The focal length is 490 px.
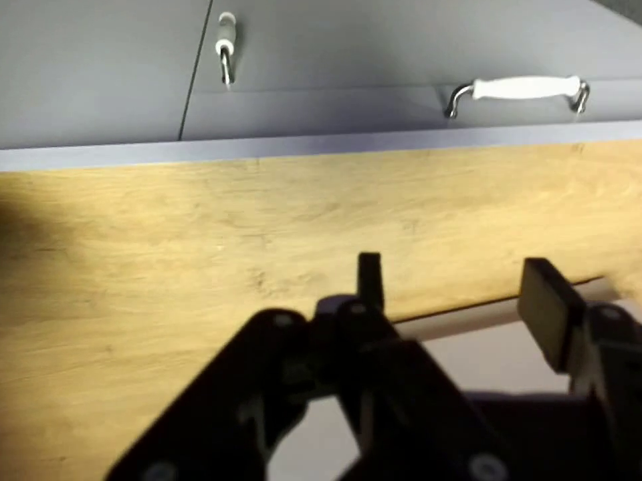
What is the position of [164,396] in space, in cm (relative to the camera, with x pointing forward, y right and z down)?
(51.9, -16.0, 16.1)

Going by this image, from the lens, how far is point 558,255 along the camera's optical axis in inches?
18.91

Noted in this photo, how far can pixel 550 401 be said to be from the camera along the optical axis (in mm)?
93

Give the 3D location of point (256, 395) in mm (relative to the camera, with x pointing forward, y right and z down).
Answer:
(93, -12, 29)

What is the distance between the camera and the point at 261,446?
0.322 ft

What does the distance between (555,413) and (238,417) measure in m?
0.058

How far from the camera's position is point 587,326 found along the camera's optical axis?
0.379 ft

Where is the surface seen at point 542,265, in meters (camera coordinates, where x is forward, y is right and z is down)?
(0.152, 0.071, 0.008)

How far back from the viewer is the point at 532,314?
0.154m

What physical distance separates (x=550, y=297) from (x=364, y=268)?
5.5 centimetres

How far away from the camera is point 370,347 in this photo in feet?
0.332

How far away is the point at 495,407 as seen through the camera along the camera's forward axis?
91 mm

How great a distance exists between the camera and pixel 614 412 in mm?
80

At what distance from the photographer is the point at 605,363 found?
9.3cm
